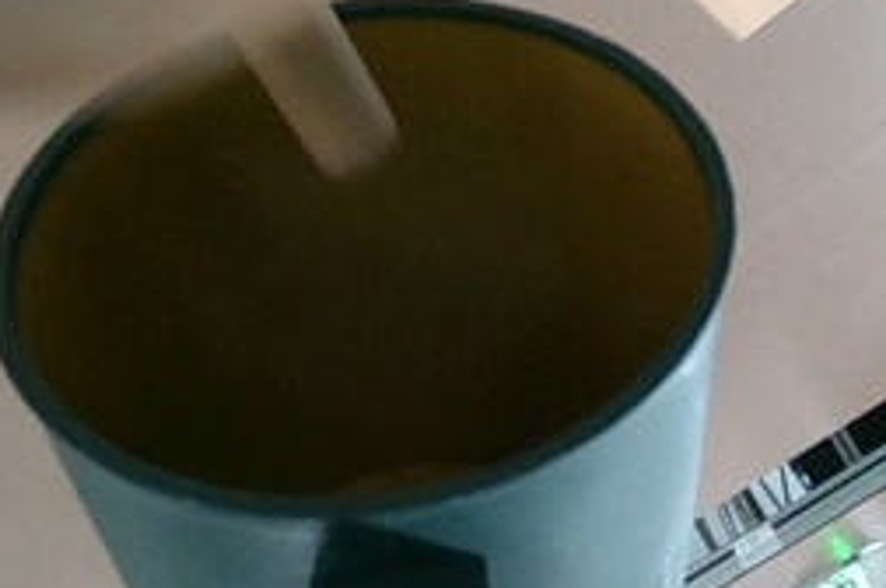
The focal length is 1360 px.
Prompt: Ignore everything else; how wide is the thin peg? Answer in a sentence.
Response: A gripper closing on the thin peg needs an opening of about 13 mm.

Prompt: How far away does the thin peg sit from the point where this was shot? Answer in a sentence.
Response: In camera coordinates, the thin peg has a depth of 173 mm.

